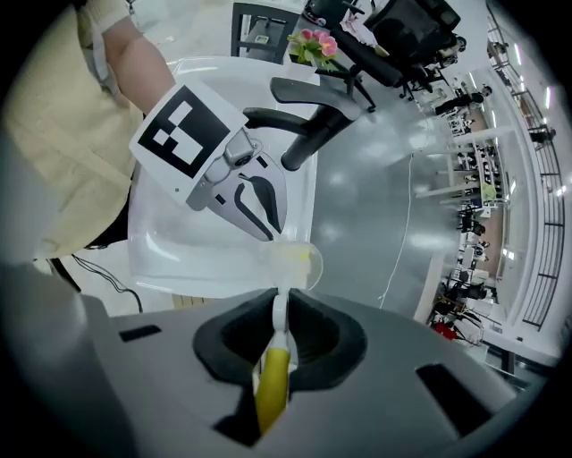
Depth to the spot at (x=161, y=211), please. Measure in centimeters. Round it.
22 centimeters
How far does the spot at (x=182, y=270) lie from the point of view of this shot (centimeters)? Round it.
23 centimeters
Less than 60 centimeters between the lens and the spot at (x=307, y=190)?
Yes
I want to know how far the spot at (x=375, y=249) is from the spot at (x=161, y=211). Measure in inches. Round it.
52 inches
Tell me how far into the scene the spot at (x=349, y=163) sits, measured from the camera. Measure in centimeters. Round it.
90 centimeters
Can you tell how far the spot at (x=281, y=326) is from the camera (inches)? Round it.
3 inches
